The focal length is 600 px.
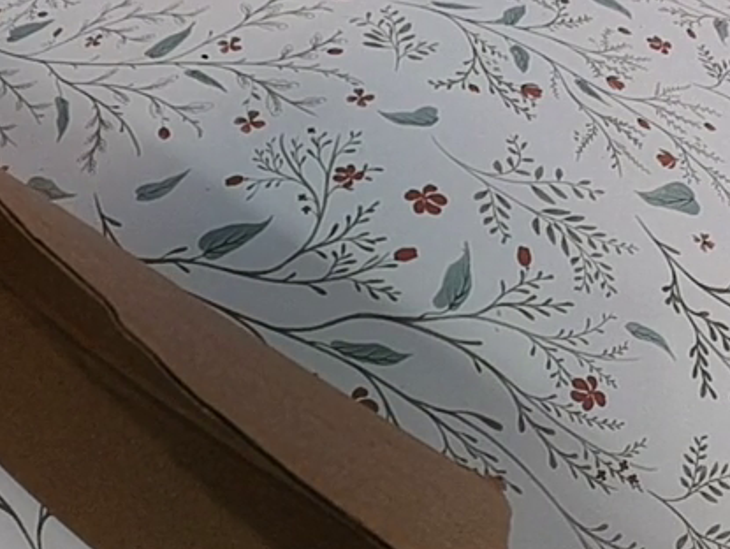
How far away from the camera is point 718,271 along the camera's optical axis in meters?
0.242

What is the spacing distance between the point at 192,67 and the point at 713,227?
0.902ft

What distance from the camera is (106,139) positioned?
0.272 metres

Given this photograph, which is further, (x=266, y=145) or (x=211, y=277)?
(x=266, y=145)

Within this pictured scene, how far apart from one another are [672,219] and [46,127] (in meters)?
0.315

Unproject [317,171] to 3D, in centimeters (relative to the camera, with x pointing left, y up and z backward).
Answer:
(2.1, 4.6, -26.3)

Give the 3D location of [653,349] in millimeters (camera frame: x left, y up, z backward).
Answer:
(-117, -29, -223)

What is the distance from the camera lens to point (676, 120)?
28.8 cm

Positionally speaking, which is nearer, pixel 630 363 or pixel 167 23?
pixel 630 363

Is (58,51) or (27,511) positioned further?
(58,51)

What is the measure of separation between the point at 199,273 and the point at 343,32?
162mm

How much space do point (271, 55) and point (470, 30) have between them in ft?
0.363

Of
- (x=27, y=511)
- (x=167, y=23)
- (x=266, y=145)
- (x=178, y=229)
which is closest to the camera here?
(x=27, y=511)

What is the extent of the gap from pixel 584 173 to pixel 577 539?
0.538 ft

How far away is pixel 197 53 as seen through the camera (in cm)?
30.3

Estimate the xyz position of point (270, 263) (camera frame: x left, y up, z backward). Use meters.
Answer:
(0.038, 0.005, -0.239)

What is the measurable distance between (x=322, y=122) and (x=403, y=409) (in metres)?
0.142

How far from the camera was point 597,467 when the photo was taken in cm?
20.0

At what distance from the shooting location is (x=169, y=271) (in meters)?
0.236

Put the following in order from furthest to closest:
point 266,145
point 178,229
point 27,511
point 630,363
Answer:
point 266,145 → point 178,229 → point 630,363 → point 27,511

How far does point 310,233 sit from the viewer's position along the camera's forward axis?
247mm

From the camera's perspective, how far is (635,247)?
0.247 meters

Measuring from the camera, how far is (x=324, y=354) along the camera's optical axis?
0.221 m
